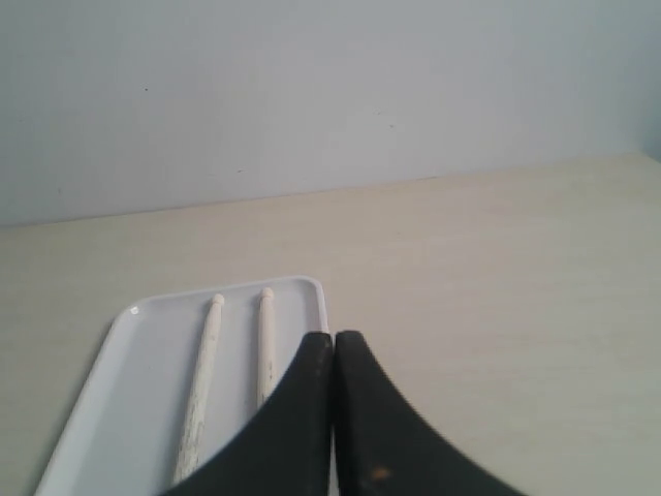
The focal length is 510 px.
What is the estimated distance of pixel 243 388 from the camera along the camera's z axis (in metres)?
0.38

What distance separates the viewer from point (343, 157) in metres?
0.67

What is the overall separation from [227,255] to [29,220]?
0.34 metres

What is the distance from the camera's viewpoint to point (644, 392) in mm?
342

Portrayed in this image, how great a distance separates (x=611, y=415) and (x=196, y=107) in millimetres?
532

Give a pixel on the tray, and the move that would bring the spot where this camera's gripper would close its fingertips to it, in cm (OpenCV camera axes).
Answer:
(125,383), offset (-16.2, 9.0, 28.4)

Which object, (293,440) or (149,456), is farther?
(149,456)

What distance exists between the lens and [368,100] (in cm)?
63.3

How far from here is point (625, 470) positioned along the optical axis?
0.29m

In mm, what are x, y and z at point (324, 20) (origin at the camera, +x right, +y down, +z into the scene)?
(-5, -235, 582)

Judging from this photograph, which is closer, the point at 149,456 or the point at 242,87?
the point at 149,456

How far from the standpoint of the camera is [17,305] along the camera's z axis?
529mm

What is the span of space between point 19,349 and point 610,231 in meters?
0.58

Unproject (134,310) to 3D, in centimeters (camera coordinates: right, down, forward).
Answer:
(-18.3, 7.9, 48.2)

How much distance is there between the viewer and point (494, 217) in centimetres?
57.2

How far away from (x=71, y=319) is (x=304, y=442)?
49.1 cm

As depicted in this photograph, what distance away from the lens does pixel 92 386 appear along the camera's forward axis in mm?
396

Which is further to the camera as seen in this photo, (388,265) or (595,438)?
(388,265)
